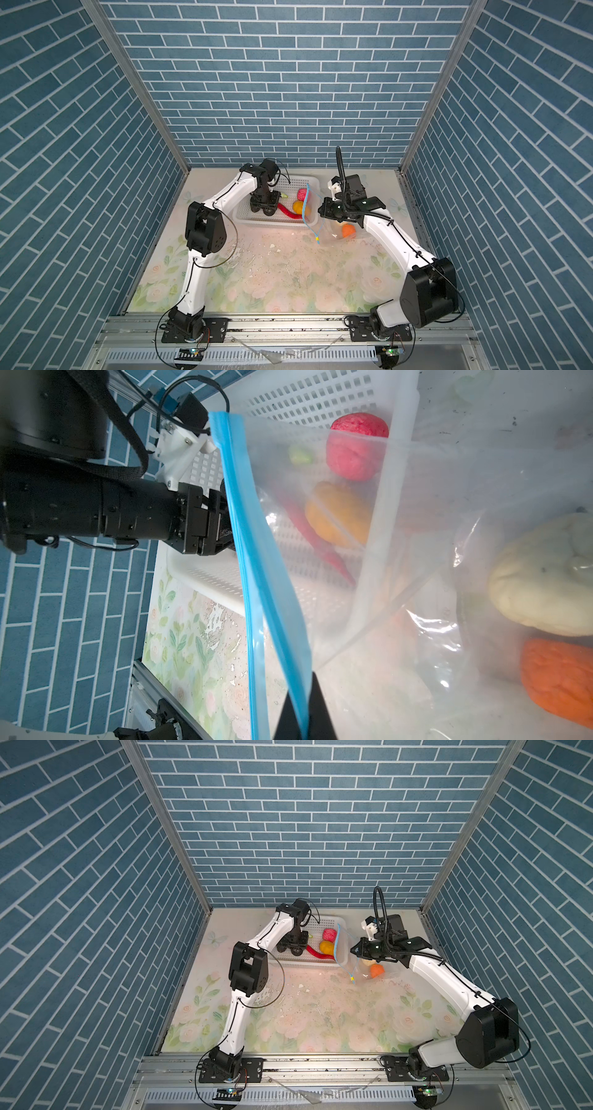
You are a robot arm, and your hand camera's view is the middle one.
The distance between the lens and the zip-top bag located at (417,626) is 9.1 inches.
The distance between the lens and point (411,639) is 9.2 inches.
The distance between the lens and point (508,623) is 7.5 inches.
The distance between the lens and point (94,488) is 6.2 inches.
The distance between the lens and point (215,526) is 8.0 inches.
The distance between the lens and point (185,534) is 7.8 inches.
